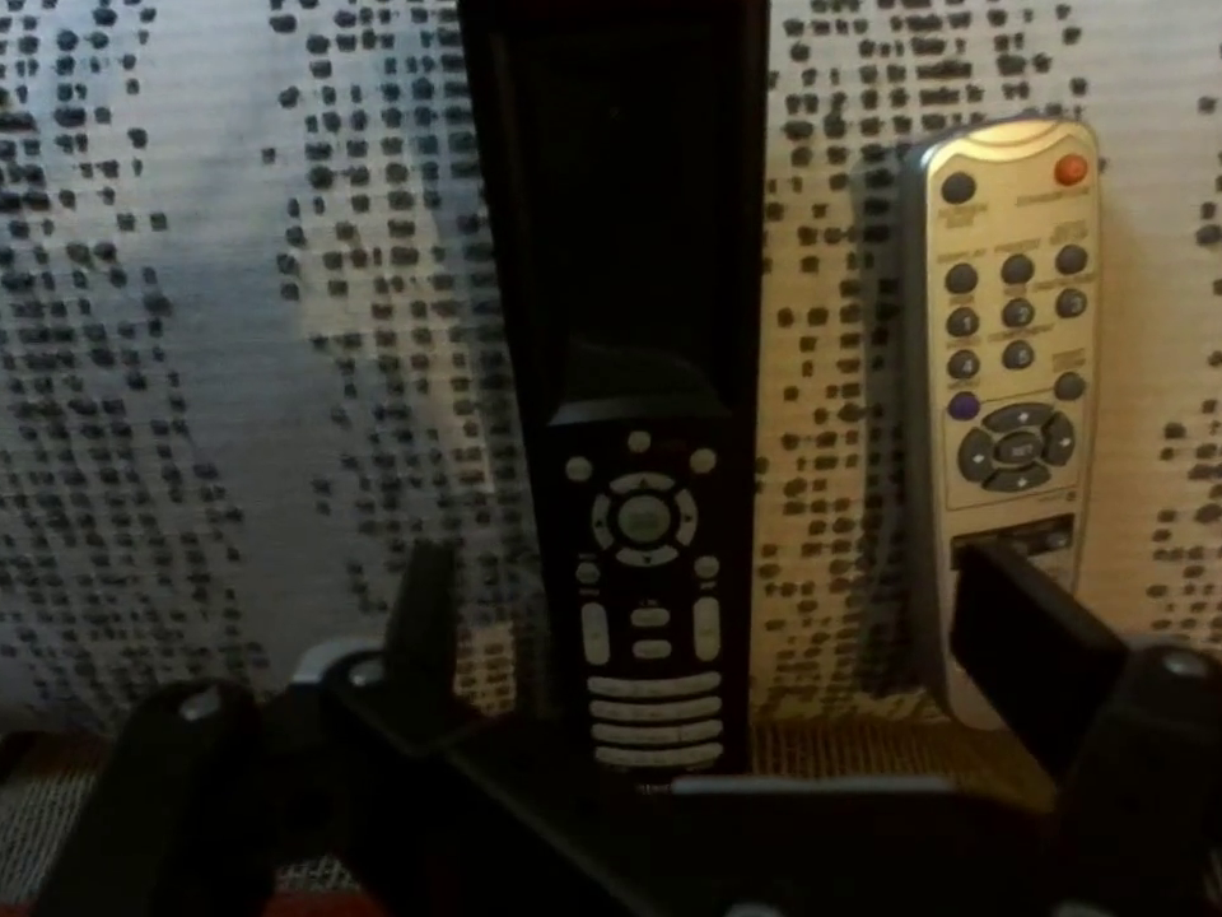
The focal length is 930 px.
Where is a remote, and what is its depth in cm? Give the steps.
Position in the image: (1001, 180)
Edges: (907, 423), (1094, 421)
Size in pixels = √((1094 − 907)² + (423 − 421)²) = 187 px
Physical size ≈ 4.8 cm
Depth = focal length × physical size / size in pixels = 930 × 4.8 / 187 = 23.9 cm
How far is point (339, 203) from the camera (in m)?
0.23
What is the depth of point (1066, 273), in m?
0.23
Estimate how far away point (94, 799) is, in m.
0.09
